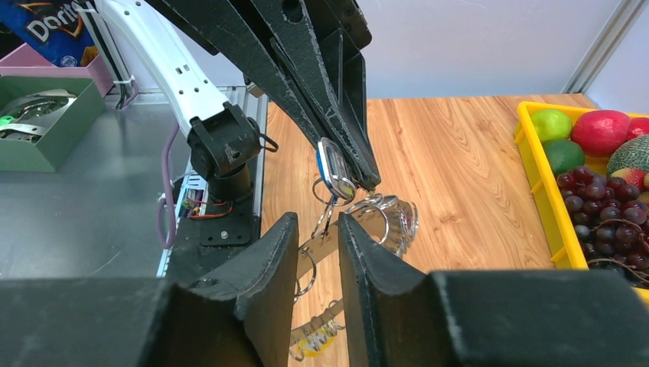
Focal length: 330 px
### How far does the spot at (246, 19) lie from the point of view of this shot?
I'd estimate 0.132 m.

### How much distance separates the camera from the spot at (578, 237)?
Approximately 0.432 m.

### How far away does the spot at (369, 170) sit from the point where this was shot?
It's 0.147 m away.

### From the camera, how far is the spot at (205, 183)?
The spot at (205, 183) sits about 0.538 m away.

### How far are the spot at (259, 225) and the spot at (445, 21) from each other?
Somewhere around 0.537 m.

